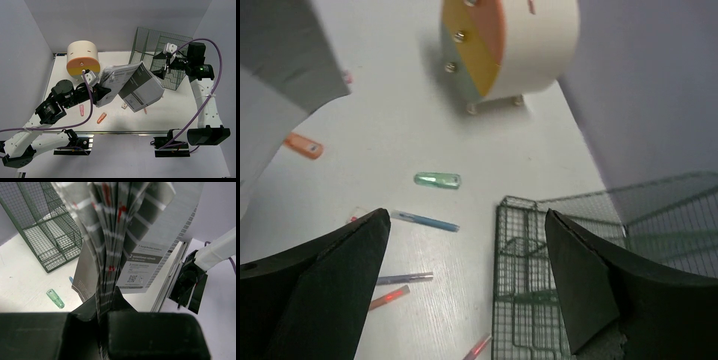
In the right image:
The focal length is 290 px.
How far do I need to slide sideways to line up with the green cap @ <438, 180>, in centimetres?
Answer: That's 7.3 cm to the left.
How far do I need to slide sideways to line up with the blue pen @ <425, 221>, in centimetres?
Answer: That's 8.9 cm to the left.
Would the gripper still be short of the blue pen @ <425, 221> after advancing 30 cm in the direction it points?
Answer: No.
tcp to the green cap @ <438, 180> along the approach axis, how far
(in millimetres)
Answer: Around 272 mm to go.
